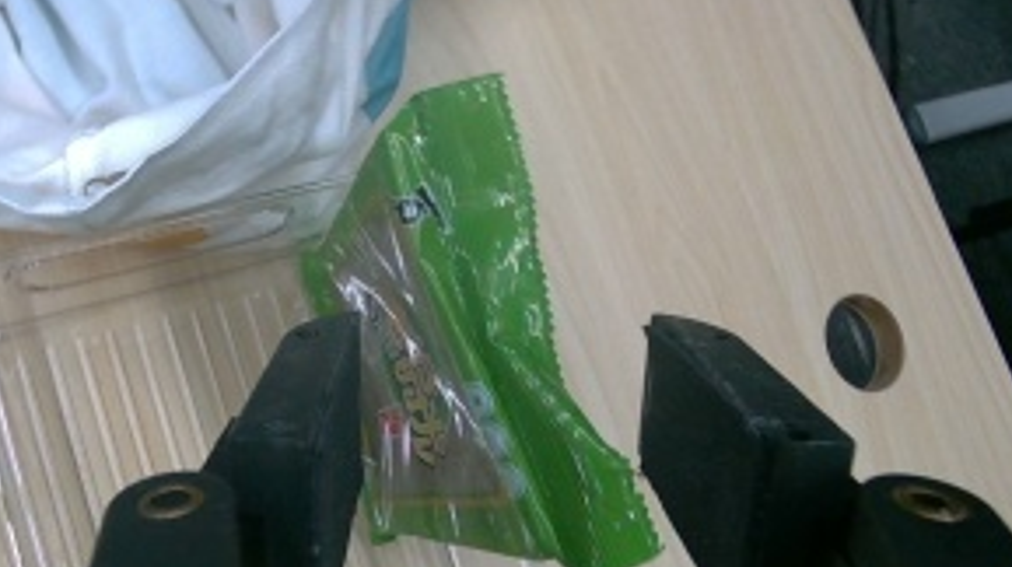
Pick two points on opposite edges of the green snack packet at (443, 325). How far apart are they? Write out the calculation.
Actual size ≈ 10.4 cm
Edges: (379, 137), (522, 555)
Size in the image = √((522 − 379)² + (555 − 137)²) = 442 px
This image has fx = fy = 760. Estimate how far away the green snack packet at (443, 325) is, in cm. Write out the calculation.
Depth = focal length × actual size ÷ size in the image = 760 × 10.4 ÷ 442 = 17.9 cm
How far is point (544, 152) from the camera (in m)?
0.348
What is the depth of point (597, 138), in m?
0.358
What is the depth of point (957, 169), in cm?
125.2
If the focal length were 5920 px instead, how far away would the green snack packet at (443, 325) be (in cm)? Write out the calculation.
Depth = focal length × actual size ÷ size in the image = 5920 × 10.4 ÷ 442 = 139.3 cm
